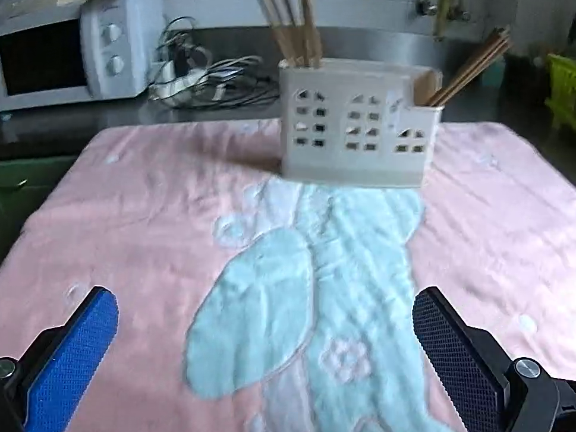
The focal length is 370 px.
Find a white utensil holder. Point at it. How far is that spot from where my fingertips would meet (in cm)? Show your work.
Where the fingertips would meet: at (264, 281), depth ≈ 13.1 cm
White utensil holder: at (352, 122), depth ≈ 41.1 cm
Ahead = object depth - fingertip depth = 41.1 - 13.1 = 28.0 cm
Right of the fingertips ≈ 10.1 cm
Down from the fingertips ≈ -10.8 cm
Distance = √(ahead² + right² + down²) = √(28.0² + 10.1² + (-10.8)²) = 31.7 cm
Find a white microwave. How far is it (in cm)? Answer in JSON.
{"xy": [91, 50], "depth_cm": 70.5}
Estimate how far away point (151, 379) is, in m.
0.23
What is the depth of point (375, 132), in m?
0.42
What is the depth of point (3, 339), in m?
0.24
